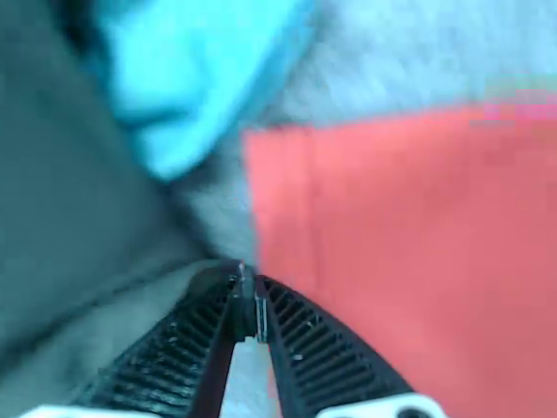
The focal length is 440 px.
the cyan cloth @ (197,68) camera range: 12.8 centimeters.
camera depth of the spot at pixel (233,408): 14.9 centimeters.
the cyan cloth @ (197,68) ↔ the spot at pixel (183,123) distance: 1.7 centimeters.
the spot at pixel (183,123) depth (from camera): 13.2 centimeters.
